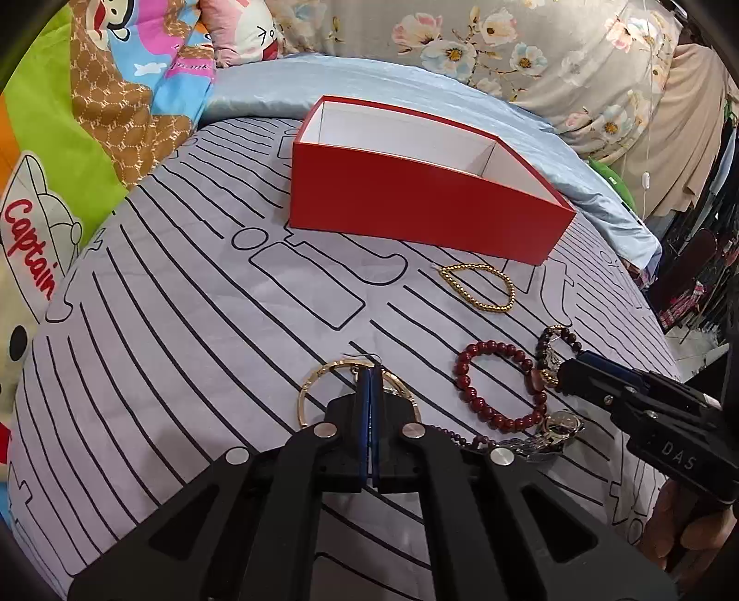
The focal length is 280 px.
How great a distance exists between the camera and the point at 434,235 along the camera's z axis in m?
0.207

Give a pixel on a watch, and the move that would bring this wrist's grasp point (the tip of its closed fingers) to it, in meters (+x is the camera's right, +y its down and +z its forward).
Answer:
(558, 425), offset (0.114, 0.041, 0.001)

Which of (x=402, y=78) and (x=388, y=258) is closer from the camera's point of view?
(x=388, y=258)

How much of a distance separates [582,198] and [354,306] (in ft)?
1.886

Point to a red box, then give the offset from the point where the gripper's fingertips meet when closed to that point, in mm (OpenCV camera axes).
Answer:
(415, 208), offset (32, -98, 56)

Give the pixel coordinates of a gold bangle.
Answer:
(310, 388)

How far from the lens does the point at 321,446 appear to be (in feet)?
0.233

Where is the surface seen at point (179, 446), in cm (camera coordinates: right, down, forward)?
(-8.6, 6.6, 9.4)

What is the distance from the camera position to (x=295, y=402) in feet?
0.406

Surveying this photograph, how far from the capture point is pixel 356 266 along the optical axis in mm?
184

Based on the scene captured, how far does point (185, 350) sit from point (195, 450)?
0.052 metres

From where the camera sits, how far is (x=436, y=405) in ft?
0.450

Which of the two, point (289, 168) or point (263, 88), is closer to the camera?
point (289, 168)

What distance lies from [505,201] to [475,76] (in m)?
1.154

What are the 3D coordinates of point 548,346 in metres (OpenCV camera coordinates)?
(0.129, 0.034, 0.175)

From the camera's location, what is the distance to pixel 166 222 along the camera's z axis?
17.2 cm

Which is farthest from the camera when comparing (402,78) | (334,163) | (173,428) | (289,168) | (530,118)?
(530,118)

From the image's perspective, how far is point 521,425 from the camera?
0.132 metres

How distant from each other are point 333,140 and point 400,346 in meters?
0.271

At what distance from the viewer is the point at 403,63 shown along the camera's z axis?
839mm
